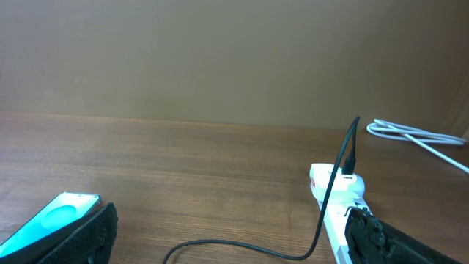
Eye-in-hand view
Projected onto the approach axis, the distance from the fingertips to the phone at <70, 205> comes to 0.19 metres.
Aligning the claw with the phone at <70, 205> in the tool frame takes 0.24 metres to the left and 0.17 metres down.
